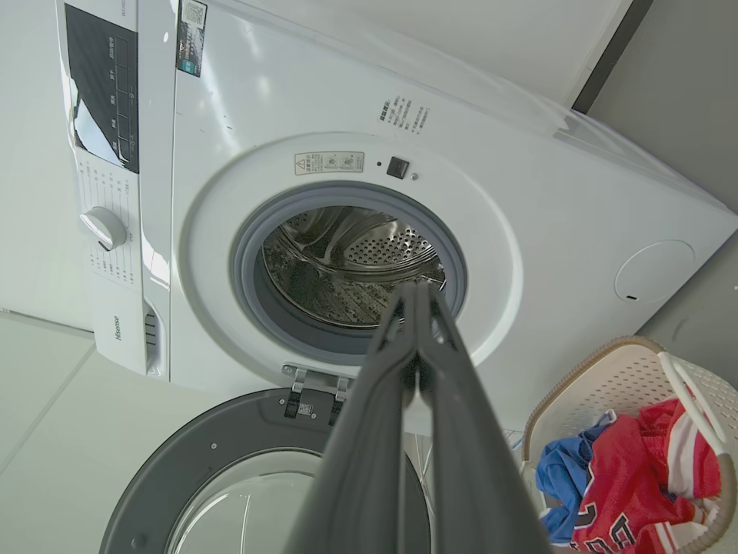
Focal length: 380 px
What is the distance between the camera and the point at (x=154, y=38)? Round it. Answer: 15in
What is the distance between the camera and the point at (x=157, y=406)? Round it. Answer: 55in
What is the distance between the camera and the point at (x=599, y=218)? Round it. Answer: 18in
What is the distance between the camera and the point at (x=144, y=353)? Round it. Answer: 26in
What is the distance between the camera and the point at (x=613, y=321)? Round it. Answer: 22in
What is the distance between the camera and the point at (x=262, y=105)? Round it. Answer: 16in
